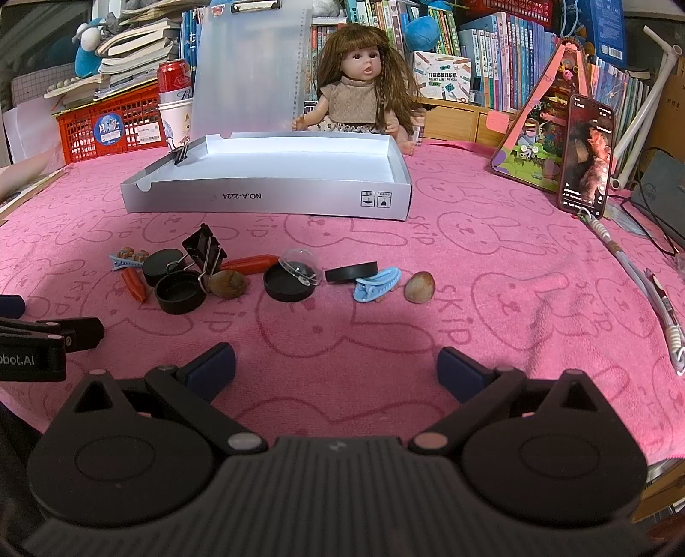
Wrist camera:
### If I'm looking through this camera, how far away is the surface at [135, 372]? Use a full sentence.
The depth at the surface at [135, 372] is 14.1 cm.

### How much farther than the surface at [221, 234] is the surface at [471, 37] from the camera? Use a full sentence.
Compared with the surface at [221, 234], the surface at [471, 37] is farther from the lens by 21.3 cm.

### Find the distance between the surface at [471, 37] and the surface at [135, 372]. Use a full sentence.
A straight line from the surface at [471, 37] to the surface at [135, 372] would be 72.7 cm long.

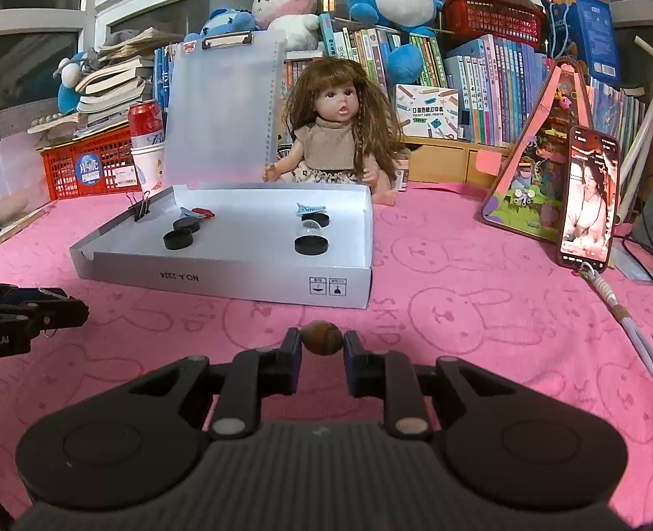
### If I'm looking through this camera, how far away is the surface at [279, 376]? Use a full sentence.
The depth at the surface at [279, 376] is 9.1 cm.

### How much farther than the surface at [234, 198] is the surface at [449, 161] from the camera? Use a full sentence.
Compared with the surface at [234, 198], the surface at [449, 161] is farther from the lens by 8.9 cm.

### Find the distance between the surface at [279, 376] and the surface at [113, 366]. Use a full sentence.
A straight line from the surface at [279, 376] to the surface at [113, 366] would be 15.5 cm long.

